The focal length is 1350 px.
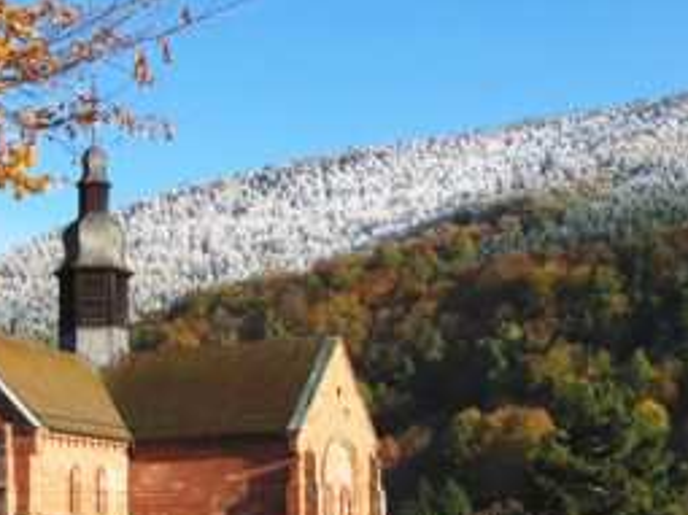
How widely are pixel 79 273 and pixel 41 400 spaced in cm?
785

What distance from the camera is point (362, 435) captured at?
4454cm

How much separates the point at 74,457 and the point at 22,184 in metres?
28.6

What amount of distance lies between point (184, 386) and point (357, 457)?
612 centimetres

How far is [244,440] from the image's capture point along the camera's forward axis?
39990 millimetres

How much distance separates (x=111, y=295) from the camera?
45850 mm

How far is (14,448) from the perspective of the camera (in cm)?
3696

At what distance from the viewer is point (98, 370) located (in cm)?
4455

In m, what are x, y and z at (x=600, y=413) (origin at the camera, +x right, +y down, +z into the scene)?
(9.74, 5.97, 51.35)

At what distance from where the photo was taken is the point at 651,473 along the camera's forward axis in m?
52.5

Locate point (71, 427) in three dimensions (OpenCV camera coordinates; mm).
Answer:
(-7877, 4908, 38483)

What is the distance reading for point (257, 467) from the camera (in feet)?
130

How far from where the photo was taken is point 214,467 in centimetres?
4027

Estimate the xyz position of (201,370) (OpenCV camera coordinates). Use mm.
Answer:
(-4630, 3670, 43367)

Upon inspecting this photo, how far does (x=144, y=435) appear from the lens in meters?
41.1
